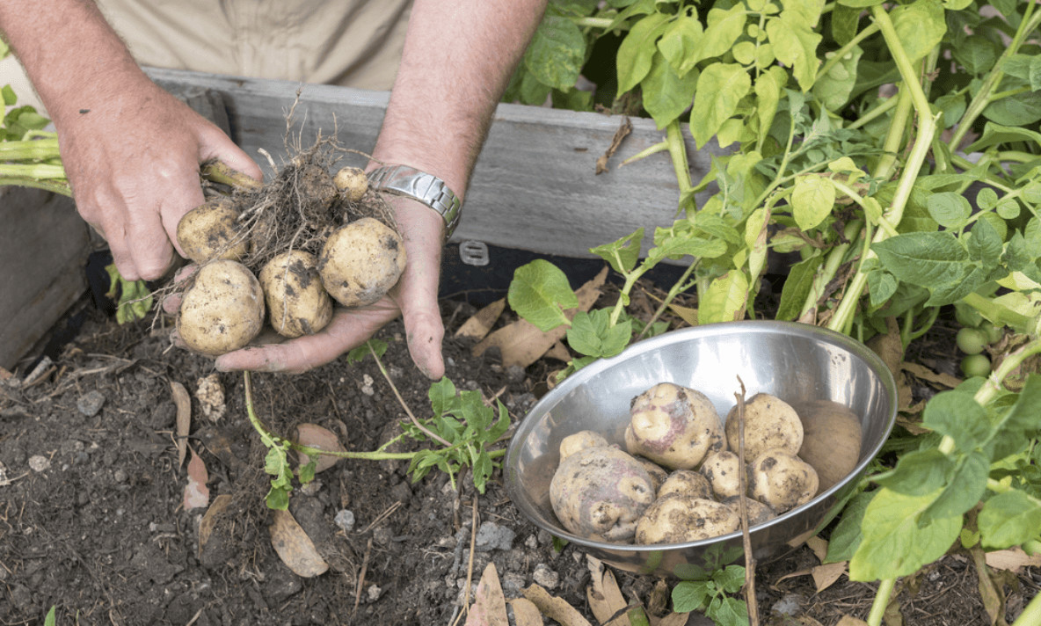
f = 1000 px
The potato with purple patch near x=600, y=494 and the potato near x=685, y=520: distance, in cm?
Around 6 cm.

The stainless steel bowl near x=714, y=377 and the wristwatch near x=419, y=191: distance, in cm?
Around 27 cm.

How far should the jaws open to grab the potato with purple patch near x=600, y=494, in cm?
Approximately 7 cm.

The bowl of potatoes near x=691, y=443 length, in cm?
Somewhere around 27 cm.

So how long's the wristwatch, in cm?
About 8 cm, I think.

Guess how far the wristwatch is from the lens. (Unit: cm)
78 cm from the camera.

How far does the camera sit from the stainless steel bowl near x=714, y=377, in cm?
73 cm from the camera.

